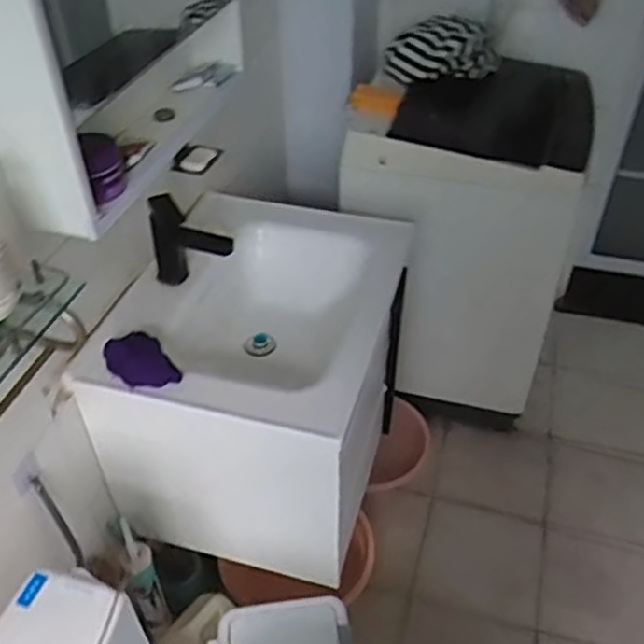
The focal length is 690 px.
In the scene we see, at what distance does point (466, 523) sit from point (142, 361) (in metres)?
1.301

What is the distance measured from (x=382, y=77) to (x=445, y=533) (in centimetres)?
131.2

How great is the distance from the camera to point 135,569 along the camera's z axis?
1402 mm

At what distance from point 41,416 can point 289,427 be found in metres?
0.405

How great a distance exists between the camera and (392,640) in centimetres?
163.7

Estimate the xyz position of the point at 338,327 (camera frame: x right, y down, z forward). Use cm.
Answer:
(3.5, 1.1, 147.3)

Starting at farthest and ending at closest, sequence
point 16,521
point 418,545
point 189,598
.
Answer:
point 418,545 > point 189,598 > point 16,521

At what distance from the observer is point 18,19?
0.737 meters

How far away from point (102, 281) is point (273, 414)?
1.310 ft

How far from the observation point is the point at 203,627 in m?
1.417

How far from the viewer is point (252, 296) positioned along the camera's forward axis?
1425 mm

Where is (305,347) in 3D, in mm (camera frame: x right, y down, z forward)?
(-34, 54, 1457)

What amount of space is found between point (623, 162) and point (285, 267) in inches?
42.58

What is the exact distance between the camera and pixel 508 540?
81.51 inches

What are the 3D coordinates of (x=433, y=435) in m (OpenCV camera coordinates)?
(0.329, 0.335, 2.038)

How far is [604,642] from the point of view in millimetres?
1632

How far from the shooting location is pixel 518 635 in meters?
1.707

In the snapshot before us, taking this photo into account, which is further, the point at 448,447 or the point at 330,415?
the point at 448,447

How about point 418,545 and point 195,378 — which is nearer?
point 195,378

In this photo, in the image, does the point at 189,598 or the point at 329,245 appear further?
the point at 189,598

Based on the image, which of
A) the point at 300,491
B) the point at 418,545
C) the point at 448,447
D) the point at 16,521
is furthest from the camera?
the point at 448,447

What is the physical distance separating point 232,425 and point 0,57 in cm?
62.1

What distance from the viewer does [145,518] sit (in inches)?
56.54
